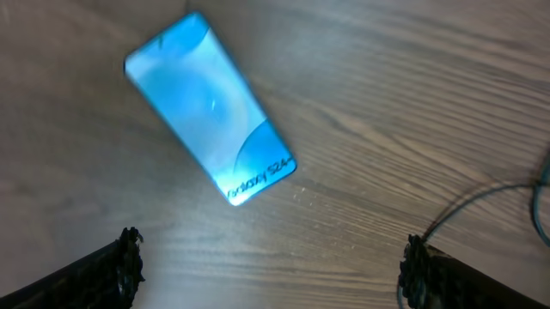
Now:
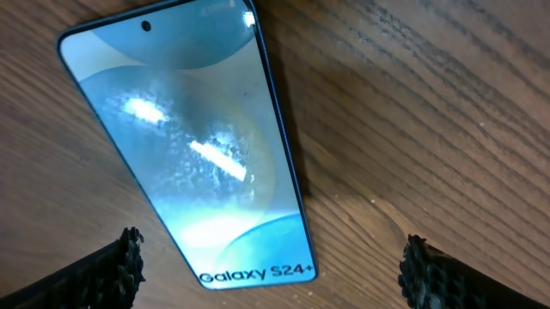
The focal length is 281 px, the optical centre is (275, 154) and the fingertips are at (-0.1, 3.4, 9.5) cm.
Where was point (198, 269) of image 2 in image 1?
[225, 187]
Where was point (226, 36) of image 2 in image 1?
[196, 34]
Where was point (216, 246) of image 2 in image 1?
[230, 163]
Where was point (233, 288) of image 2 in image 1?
[251, 199]
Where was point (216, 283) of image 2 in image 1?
[239, 197]
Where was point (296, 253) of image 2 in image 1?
[276, 150]
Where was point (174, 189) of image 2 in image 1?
[194, 125]
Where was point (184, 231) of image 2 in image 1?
[208, 159]
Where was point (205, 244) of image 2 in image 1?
[223, 164]
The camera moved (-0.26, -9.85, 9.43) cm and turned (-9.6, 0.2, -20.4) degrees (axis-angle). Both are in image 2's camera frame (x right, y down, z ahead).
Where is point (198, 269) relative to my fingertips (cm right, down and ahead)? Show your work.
Same point in image 1: (225, 187)
Lens distortion: small
With the camera's turn undone = (225, 187) rotated by (9.6, -0.2, 20.4) degrees = (224, 121)
Disparity in y = 121 - 269 = -148 px
Pixels from centre = 121 - 154 = -33 px
Depth = (focal length * move down - pixels from centre * move ahead) / disparity = (281 * (-9.85) - (-33) * 9.43) / (-148) = (-2767.85 - (-311.19)) / (-148) = -2456.66 / (-148) = 16.6 cm
Right of the camera = (x - centre x) * depth / focal length = (198 - 275) * 16.6 / 281 = -4.5 cm
Down from the camera = (y - centre y) * depth / focal length = (269 - 154) * 16.6 / 281 = 6.8 cm
Offset = (right, down, depth) - fingertips = (-4.5, 6.8, 16.6) - (-0.1, 3.4, 9.5) = (-4.4, 3.4, 7.1) cm
If I closed now, would that point be between the fingertips? no
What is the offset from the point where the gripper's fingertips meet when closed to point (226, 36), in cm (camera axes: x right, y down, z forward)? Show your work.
Same point in image 1: (196, 34)
Lens distortion: small
With the camera's turn undone = (196, 34) rotated by (9.6, -0.2, 20.4) degrees = (247, -49)
Disparity in y = -49 - 36 = -85 px
Pixels from centre = -49 - 154 = -203 px
Depth = (focal length * move down - pixels from centre * move ahead) / disparity = (281 * (-9.85) - (-203) * 9.43) / (-85) = (-2767.85 - (-1914.29)) / (-85) = -853.56 / (-85) = 10.0 cm
Right of the camera = (x - centre x) * depth / focal length = (226 - 275) * 10.0 / 281 = -1.7 cm
Down from the camera = (y - centre y) * depth / focal length = (36 - 154) * 10.0 / 281 = -4.2 cm
Offset = (right, down, depth) - fingertips = (-1.7, -4.2, 10.0) - (-0.1, 3.4, 9.5) = (-1.6, -7.6, 0.5) cm
If I closed now, would that point be between the fingertips? no
